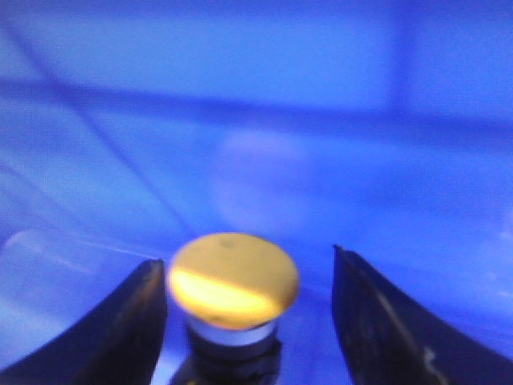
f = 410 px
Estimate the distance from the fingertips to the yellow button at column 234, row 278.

About 0.6 cm

